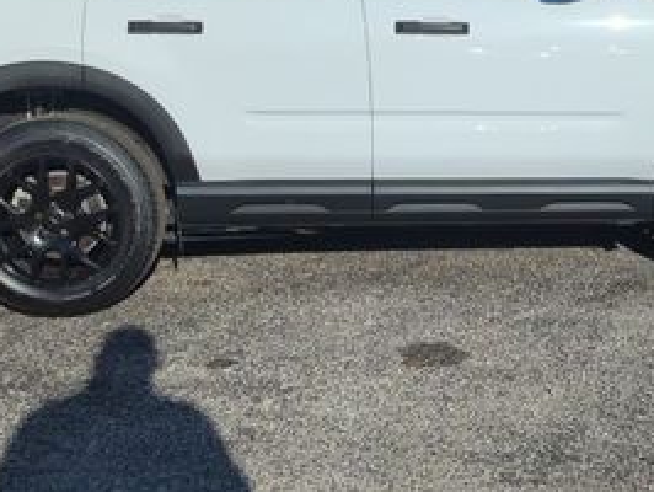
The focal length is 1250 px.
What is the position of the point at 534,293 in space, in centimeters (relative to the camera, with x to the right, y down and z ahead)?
(87, 20, 523)

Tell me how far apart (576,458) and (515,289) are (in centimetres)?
169

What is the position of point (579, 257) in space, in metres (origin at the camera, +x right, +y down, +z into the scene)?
(1.17, 0.05, 5.75)

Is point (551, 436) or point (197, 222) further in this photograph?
point (197, 222)

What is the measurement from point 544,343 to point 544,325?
0.65 ft

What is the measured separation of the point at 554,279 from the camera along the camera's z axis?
543 centimetres

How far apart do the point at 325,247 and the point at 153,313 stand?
1104 mm

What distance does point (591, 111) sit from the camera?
4.86 metres

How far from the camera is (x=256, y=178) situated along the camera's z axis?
16.4 feet

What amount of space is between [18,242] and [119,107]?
673mm

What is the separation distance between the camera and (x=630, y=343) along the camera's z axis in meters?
4.60

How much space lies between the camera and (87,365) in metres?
4.65

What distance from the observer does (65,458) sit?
3.87 m

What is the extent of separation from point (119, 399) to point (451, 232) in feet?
7.73

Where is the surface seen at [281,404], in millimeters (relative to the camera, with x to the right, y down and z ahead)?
(-143, 513, 4178)

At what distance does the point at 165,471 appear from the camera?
375cm

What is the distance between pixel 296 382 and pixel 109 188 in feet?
3.92

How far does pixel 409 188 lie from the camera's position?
4954 millimetres

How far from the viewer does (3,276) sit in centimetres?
509

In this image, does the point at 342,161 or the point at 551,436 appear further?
the point at 342,161

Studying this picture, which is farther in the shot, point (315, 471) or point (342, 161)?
point (342, 161)
